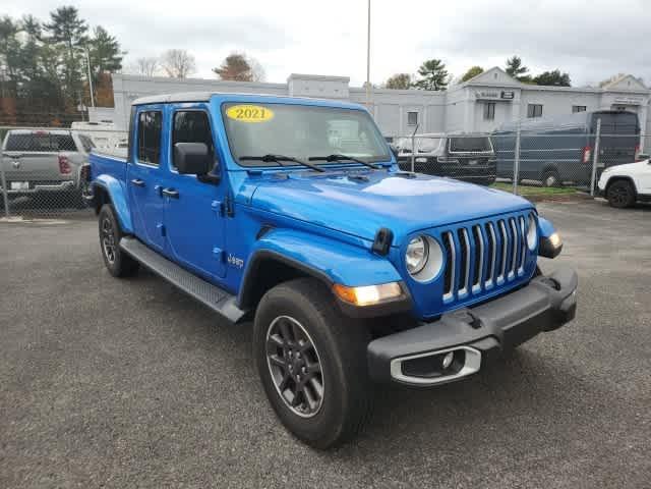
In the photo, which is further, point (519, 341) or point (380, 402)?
point (380, 402)

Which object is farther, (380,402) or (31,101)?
(31,101)

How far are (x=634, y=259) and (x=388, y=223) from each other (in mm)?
5695

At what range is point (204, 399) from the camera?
2.93m

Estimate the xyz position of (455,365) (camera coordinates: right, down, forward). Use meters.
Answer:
(0.61, 0.57, 2.16)

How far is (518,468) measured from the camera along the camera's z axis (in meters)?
2.31

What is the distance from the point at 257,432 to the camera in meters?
2.60

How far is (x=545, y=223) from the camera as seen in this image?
3137mm

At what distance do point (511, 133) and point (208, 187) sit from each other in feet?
51.6

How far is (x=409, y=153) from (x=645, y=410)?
11.6m

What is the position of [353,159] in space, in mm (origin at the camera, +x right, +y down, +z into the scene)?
(223, -676, 3666)

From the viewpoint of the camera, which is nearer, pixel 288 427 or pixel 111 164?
pixel 288 427

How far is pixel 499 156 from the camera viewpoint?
55.2 ft

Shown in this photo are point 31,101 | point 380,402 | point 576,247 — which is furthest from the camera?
point 31,101

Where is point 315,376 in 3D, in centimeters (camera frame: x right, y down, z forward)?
(-5, 70, 244)

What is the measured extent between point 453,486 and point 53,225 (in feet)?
30.7

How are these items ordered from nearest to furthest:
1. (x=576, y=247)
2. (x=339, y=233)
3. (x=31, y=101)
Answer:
(x=339, y=233) → (x=576, y=247) → (x=31, y=101)

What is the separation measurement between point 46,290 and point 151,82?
93.8 ft

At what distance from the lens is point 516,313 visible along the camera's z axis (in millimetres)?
2404

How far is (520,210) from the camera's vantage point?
9.20 feet

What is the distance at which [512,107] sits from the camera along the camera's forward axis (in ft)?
117

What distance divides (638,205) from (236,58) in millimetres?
60967

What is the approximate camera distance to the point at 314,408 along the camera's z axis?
2.42 metres
